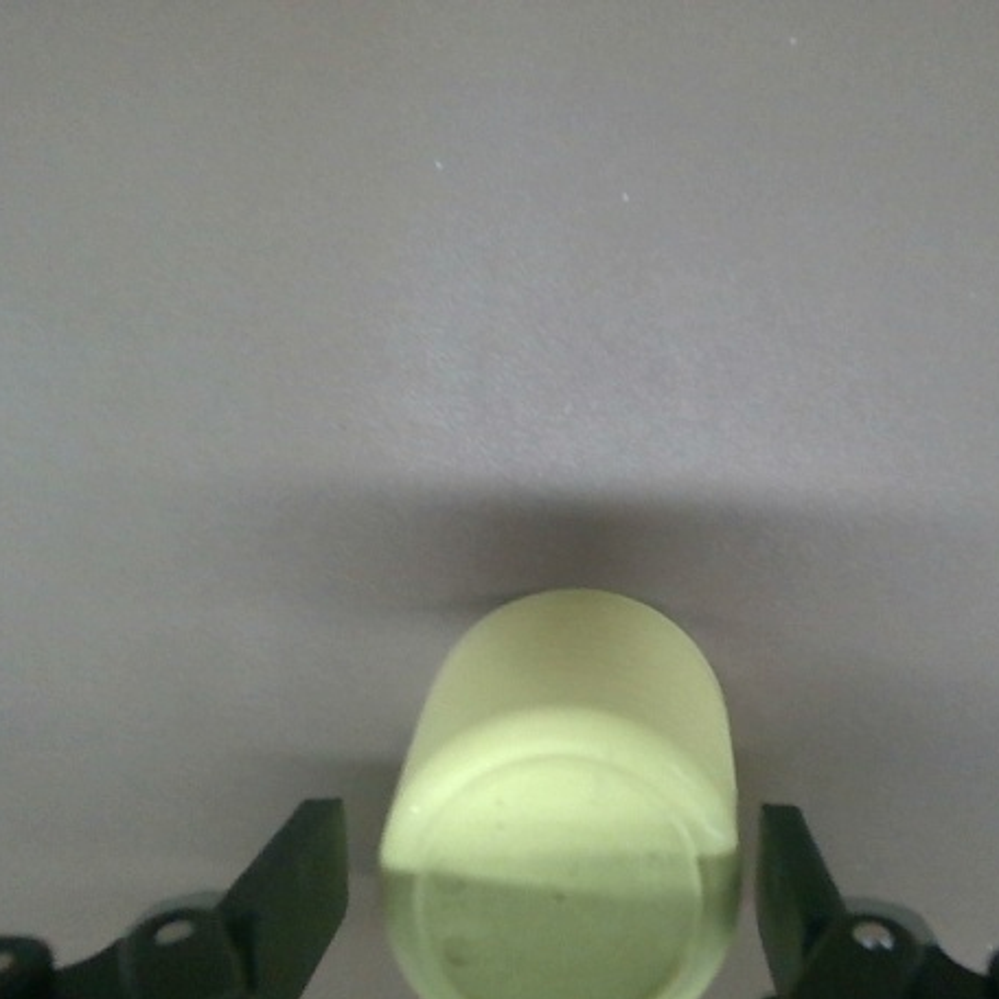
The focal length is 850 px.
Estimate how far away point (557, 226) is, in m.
0.207
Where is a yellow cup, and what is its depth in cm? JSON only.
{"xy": [561, 844], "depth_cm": 12.6}
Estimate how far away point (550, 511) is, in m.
0.210
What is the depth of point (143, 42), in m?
0.203
